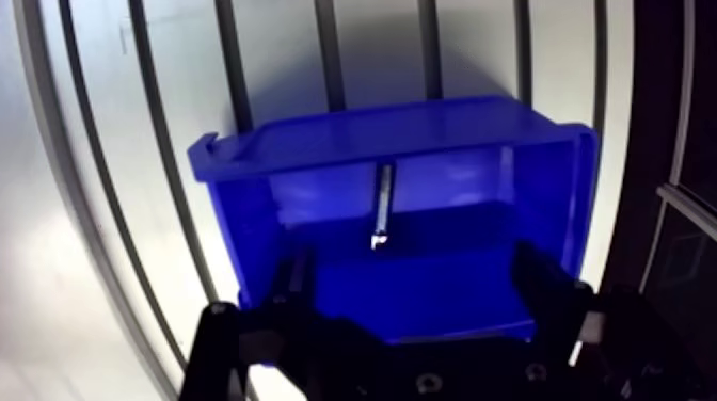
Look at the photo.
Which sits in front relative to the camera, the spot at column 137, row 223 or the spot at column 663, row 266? The spot at column 137, row 223.
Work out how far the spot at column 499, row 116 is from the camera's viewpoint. Approx. 6.4 inches.
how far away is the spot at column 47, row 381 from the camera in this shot Approx. 12.4 inches.
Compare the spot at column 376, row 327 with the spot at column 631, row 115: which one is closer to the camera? The spot at column 376, row 327.
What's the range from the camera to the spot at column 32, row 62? Approx. 7.2 inches.
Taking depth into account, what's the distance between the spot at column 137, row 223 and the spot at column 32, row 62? Approx. 4.9 inches.
